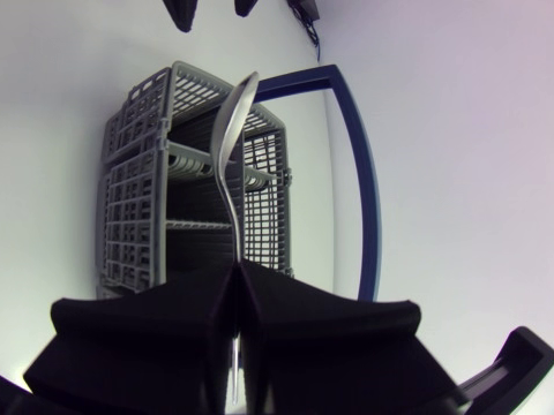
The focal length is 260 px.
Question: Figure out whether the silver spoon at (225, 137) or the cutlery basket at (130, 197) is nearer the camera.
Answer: the silver spoon

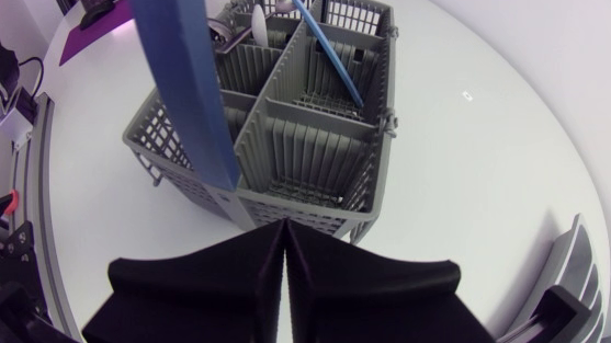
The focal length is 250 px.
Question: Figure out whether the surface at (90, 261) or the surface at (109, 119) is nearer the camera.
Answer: the surface at (90, 261)

